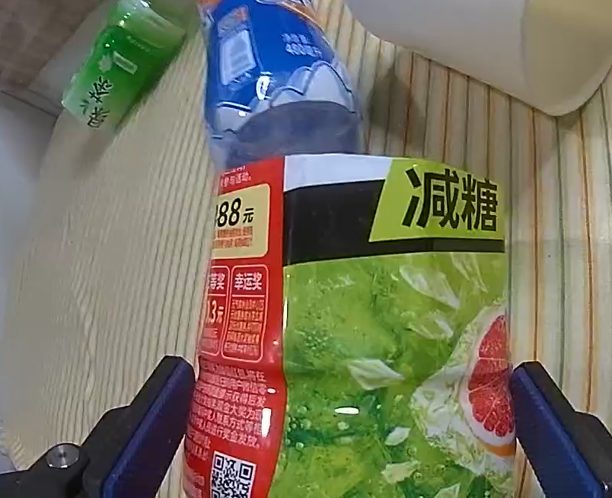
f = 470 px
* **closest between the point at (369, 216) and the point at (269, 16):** the point at (369, 216)
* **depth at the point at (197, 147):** 274 mm
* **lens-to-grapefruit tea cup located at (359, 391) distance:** 82 mm
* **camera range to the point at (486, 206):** 95 mm
